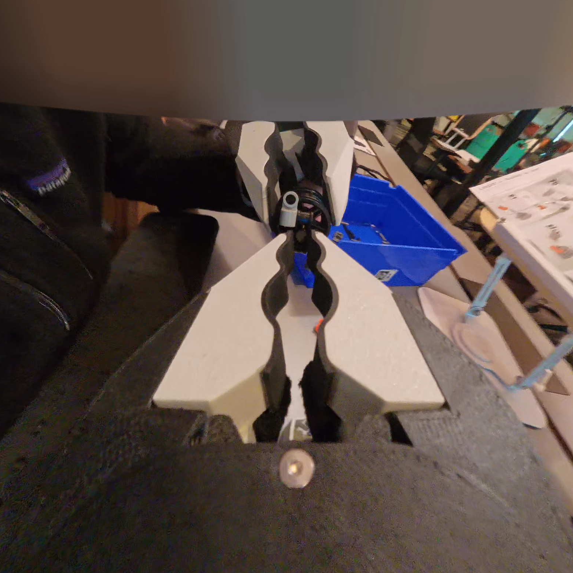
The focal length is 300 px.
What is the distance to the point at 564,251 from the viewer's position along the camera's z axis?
13.85 inches

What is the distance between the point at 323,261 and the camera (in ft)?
0.35

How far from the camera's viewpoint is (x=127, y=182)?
0.37 meters

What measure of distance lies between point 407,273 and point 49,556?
0.52m

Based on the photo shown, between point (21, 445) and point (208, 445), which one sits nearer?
point (208, 445)

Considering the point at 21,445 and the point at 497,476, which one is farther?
the point at 21,445

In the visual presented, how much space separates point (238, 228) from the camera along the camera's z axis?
47.5cm

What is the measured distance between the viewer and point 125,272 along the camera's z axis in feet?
1.05

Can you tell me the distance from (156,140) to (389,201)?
1.530 feet

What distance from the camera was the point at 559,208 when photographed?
0.40m

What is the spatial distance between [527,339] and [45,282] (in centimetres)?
73.4

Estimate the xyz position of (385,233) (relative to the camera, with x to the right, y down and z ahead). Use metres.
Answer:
(0.220, -0.119, 0.639)

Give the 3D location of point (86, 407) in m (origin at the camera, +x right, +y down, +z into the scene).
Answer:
(-0.145, 0.087, 0.231)

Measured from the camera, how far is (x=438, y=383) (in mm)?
68

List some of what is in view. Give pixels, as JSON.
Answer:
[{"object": "blue bin", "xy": [386, 243]}]

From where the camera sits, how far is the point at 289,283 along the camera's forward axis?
430 mm

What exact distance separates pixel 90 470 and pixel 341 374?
5.1cm

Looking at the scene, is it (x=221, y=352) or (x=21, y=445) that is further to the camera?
(x=21, y=445)
